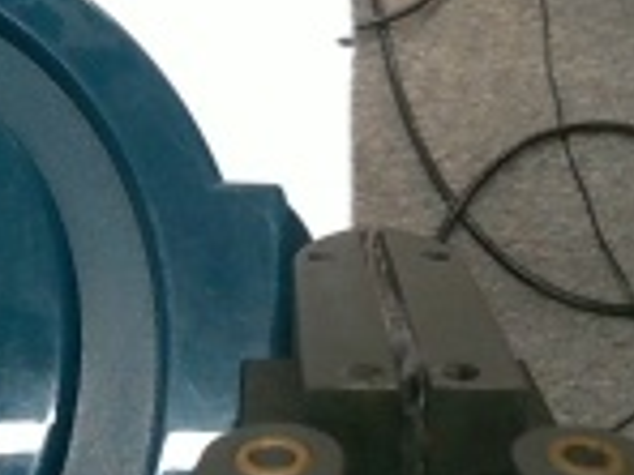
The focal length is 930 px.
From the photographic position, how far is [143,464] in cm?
10.1

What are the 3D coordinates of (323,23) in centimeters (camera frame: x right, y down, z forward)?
(0.1, -5.0, 21.9)

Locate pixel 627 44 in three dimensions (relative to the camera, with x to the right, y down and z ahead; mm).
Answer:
(350, -218, 1066)

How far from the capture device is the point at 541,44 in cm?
105.8

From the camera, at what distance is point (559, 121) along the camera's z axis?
3.309 feet

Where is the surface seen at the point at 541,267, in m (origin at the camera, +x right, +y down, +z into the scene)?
(0.220, 0.030, 0.923)

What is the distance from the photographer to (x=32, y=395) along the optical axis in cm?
11.1

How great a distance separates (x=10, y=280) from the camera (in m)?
0.124

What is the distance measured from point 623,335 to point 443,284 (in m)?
0.846

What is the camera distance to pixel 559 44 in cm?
105.9

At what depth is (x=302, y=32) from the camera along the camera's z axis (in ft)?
0.713

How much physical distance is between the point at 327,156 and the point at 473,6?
0.929m

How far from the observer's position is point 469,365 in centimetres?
8.2

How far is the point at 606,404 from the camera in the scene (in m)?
0.859

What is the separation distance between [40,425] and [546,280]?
847 millimetres

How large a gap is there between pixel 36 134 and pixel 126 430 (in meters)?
0.058

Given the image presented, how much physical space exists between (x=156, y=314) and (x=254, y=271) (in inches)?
0.54
